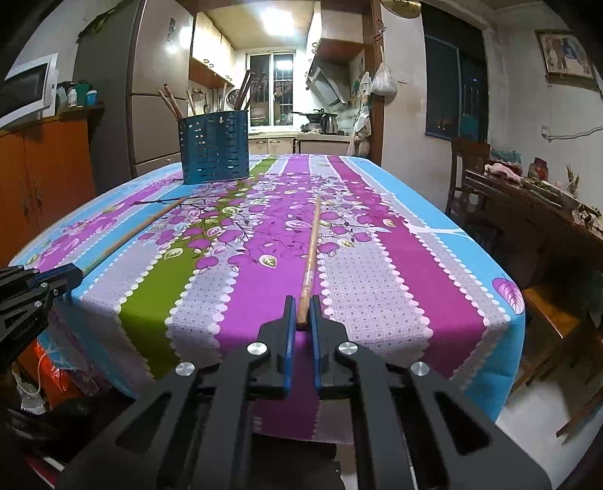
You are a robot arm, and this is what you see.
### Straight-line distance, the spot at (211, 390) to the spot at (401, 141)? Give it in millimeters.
1768mm.

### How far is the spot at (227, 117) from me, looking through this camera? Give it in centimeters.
36.5cm.

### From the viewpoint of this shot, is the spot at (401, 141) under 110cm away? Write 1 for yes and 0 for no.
0

